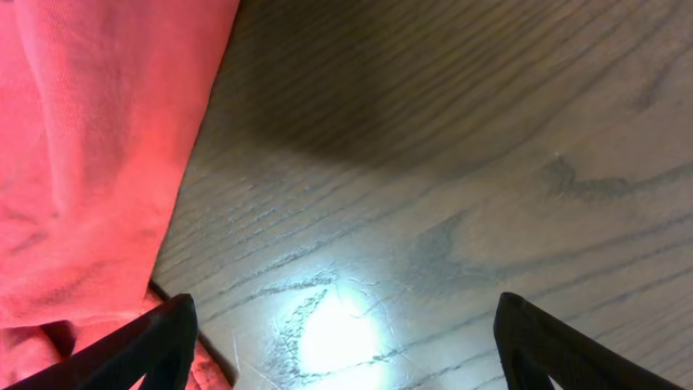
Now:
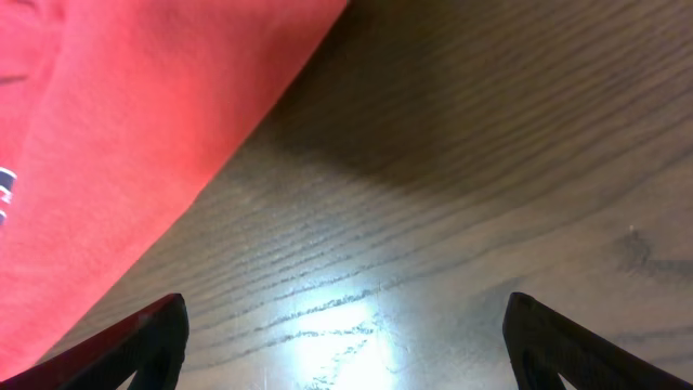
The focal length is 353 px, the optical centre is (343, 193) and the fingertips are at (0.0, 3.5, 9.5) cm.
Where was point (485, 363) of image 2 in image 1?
[440, 296]
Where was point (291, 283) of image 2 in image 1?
[247, 243]
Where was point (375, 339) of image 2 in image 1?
[334, 288]
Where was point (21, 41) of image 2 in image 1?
out of view
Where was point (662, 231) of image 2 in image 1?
[583, 153]
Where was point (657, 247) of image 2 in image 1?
[581, 169]
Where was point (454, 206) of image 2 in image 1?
[393, 151]
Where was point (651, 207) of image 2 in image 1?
[571, 132]
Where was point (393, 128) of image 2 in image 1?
[327, 82]
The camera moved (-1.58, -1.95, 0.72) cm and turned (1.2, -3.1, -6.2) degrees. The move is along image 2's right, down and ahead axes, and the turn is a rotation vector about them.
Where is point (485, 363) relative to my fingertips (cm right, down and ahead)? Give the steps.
In image 1: (440, 296)
Lens distortion: small
With the camera's turn undone = (440, 296) rotated by (-1.2, 3.1, 6.2) degrees = (449, 317)
Parallax in y = 317 - 363 = -46 px
Pixels from centre = 317 - 193 = 124 px
Depth = (focal length * move down - pixels from centre * move ahead) / parallax = (353 * (-1.95) - 124 * 0.72) / (-46) = (-688.35 - 89.28) / (-46) = -777.63 / (-46) = 16.9 cm
Right of the camera = (x - centre x) * depth / focal length = (485 - 343) * 16.9 / 353 = 6.8 cm
Down from the camera = (y - centre y) * depth / focal length = (363 - 193) * 16.9 / 353 = 8.1 cm
Offset = (right, down, depth) - fingertips = (6.8, 8.1, 16.9) - (0.0, 3.5, 9.5) = (6.8, 4.6, 7.4) cm
Would the fingertips close on that exact spot? no
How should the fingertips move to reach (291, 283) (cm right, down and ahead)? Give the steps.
In image 1: (247, 243)
Lens distortion: small
With the camera's turn undone = (247, 243) rotated by (-1.2, 3.1, 6.2) degrees = (262, 240)
Parallax in y = 240 - 283 = -43 px
Pixels from centre = 240 - 193 = 47 px
Depth = (focal length * move down - pixels from centre * move ahead) / parallax = (353 * (-1.95) - 47 * 0.72) / (-43) = (-688.35 - 33.84) / (-43) = -722.19 / (-43) = 16.8 cm
Right of the camera = (x - centre x) * depth / focal length = (291 - 343) * 16.8 / 353 = -2.5 cm
Down from the camera = (y - centre y) * depth / focal length = (283 - 193) * 16.8 / 353 = 4.3 cm
Offset = (right, down, depth) - fingertips = (-2.5, 4.3, 16.8) - (0.0, 3.5, 9.5) = (-2.5, 0.8, 7.3) cm
Would the fingertips close on that exact spot? no
